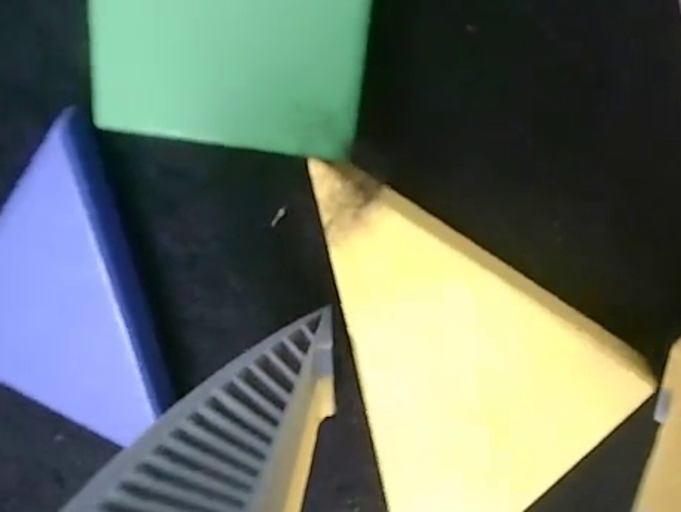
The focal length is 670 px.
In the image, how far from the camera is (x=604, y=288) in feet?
0.36

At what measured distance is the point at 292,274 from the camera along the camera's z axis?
4.34 inches

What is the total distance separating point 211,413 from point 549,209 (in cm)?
5.8

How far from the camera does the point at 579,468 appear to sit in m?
0.13

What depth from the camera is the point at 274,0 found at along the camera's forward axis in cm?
8.2

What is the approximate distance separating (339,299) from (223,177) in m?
0.03

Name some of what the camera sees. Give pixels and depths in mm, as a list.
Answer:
- blue triangle (42, 293): 104 mm
- yellow triangle (466, 383): 114 mm
- green square (229, 0): 82 mm

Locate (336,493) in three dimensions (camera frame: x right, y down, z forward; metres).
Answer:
(-0.001, 0.046, 0.133)

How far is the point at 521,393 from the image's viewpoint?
0.11 meters

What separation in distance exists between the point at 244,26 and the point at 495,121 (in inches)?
1.50

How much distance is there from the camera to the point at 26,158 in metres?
0.10

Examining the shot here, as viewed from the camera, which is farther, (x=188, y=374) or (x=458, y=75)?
(x=188, y=374)

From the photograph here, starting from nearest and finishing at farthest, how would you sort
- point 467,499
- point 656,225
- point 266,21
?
1. point 266,21
2. point 656,225
3. point 467,499

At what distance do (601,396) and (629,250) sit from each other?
26 mm

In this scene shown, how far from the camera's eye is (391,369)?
0.11 m

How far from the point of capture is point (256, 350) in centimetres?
11.0

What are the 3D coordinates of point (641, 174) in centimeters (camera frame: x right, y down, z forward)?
(4.5, -1.2, 10.0)

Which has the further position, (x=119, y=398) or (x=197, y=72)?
(x=119, y=398)
